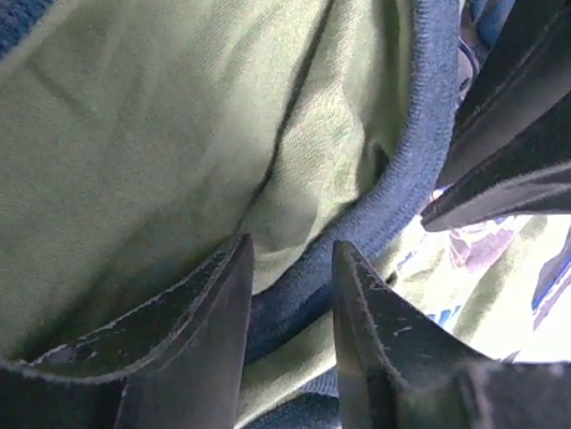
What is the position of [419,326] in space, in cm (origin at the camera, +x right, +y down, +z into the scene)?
(2.1, 1.7, 8.9)

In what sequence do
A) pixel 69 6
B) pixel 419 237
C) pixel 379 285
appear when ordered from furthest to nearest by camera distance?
pixel 419 237, pixel 379 285, pixel 69 6

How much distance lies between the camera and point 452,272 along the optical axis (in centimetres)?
24.2

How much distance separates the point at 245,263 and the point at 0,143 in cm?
6.2

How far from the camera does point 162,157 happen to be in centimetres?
11.4

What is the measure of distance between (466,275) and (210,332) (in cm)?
17.9

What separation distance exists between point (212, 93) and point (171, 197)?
2.3 cm

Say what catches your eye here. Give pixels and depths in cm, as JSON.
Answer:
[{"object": "navy collar", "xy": [300, 297], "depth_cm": 16.5}]

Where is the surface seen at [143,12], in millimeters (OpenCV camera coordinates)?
(-24, -34, 96)

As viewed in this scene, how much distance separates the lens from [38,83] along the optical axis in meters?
0.091

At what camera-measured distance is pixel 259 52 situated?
0.388 feet

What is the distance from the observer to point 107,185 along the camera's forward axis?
0.108 m

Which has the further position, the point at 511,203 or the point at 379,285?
the point at 511,203

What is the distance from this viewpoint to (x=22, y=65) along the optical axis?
3.47 inches

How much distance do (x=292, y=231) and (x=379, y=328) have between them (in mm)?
66

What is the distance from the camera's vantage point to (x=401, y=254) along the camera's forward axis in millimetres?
195

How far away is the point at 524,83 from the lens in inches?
5.86

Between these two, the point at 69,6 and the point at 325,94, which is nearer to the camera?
the point at 69,6
